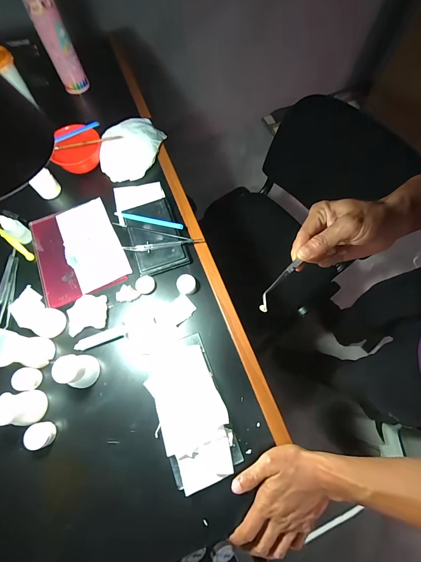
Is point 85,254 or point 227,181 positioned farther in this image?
point 227,181

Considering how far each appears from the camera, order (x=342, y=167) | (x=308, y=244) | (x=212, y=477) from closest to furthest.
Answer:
(x=308, y=244), (x=212, y=477), (x=342, y=167)

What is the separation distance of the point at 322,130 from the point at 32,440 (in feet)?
3.214

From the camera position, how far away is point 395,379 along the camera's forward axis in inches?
23.49

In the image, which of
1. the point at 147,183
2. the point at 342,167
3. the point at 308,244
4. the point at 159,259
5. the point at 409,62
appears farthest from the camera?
the point at 409,62

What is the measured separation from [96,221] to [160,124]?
1.469 meters

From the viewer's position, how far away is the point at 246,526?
348mm

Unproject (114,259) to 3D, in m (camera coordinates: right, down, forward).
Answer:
(-0.183, -0.041, 0.502)

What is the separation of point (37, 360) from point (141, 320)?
17.6cm

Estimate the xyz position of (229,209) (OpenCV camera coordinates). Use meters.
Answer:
(0.079, -0.294, 1.080)

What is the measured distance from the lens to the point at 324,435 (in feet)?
3.427

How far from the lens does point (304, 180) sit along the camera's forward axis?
935 millimetres

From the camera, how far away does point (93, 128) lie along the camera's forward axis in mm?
573

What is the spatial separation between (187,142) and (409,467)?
6.162 feet

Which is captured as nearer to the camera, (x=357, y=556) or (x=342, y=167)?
(x=342, y=167)

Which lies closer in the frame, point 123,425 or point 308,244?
point 308,244

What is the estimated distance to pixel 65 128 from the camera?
0.563 metres

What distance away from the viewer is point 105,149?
57.1 centimetres

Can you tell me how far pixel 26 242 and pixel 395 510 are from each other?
702mm

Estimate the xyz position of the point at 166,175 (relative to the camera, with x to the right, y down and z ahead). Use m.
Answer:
(-0.097, -0.231, 0.581)

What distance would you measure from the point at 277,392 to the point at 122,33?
5.786ft

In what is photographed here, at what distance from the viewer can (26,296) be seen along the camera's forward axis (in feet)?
1.567

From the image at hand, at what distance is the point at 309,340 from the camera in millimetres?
1216
